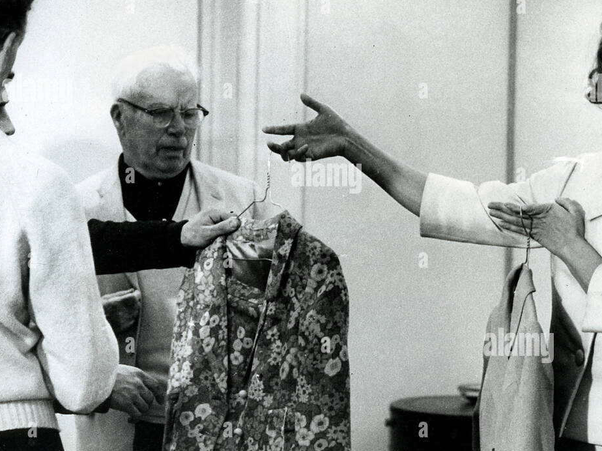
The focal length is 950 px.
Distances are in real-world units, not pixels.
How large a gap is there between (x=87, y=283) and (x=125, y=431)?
0.48 meters

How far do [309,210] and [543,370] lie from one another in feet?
2.55

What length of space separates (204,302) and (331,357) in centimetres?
34

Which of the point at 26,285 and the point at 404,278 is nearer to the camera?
the point at 26,285

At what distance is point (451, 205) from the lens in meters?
2.61

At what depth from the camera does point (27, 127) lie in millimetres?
2590

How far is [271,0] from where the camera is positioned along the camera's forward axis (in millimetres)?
2640

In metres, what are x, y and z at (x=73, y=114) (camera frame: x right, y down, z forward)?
(-0.62, -0.30, 2.59)

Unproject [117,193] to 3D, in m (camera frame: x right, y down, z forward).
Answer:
(-0.49, -0.08, 2.56)

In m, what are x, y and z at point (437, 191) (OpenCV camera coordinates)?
(0.37, -0.09, 2.60)

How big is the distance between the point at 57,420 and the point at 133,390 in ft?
0.66

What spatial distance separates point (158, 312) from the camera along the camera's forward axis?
8.34 ft

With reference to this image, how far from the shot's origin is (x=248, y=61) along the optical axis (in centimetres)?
263

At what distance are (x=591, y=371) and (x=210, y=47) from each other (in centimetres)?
133

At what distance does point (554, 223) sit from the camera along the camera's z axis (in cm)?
247

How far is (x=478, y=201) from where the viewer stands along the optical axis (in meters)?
2.62

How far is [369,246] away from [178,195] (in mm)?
553

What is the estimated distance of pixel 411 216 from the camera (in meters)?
2.71

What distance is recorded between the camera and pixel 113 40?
2603 mm
